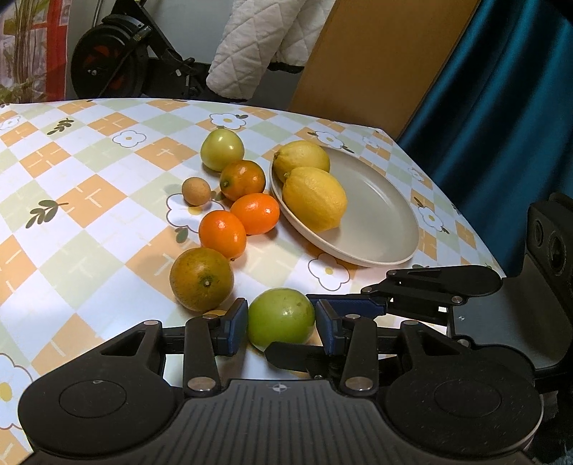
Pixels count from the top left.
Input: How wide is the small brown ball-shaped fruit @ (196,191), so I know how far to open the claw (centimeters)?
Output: 2.6
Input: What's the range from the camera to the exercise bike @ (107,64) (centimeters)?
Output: 76.5
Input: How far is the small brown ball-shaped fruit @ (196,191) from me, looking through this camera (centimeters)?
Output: 22.8
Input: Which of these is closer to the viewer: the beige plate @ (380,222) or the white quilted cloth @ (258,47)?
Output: beige plate
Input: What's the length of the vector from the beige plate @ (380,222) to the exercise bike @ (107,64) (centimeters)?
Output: 120.4
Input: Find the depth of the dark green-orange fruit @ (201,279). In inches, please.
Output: 6.0
